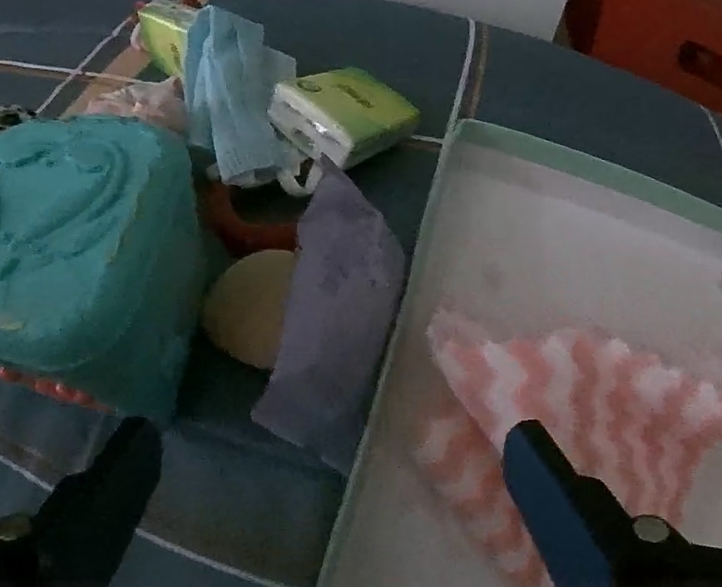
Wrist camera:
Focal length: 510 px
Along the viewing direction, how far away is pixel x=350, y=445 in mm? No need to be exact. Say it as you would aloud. One hundred sixty-one millimetres
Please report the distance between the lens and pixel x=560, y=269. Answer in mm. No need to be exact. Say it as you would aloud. Two hundred twenty-two millimetres
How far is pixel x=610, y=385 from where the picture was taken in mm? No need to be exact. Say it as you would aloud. One hundred forty millimetres
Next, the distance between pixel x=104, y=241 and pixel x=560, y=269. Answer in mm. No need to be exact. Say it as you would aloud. One hundred eighty-seven millimetres
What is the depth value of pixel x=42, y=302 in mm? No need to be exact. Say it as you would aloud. One hundred eight millimetres
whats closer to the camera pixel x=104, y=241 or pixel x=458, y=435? Pixel x=104, y=241
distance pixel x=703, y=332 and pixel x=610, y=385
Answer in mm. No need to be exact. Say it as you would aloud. One hundred nineteen millimetres
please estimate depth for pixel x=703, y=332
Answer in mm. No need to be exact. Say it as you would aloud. Two hundred twelve millimetres
